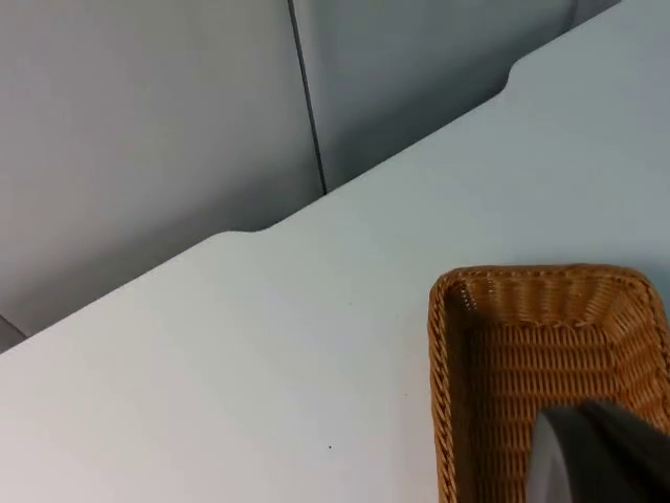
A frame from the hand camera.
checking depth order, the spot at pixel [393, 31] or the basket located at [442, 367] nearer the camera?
The nearer one is the basket located at [442, 367].
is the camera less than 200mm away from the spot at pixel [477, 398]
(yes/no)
no
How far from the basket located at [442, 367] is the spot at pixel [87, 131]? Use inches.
~14.5in
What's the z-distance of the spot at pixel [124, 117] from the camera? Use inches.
It's about 22.6in away.
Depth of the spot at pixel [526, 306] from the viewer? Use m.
Estimated at 0.605m.
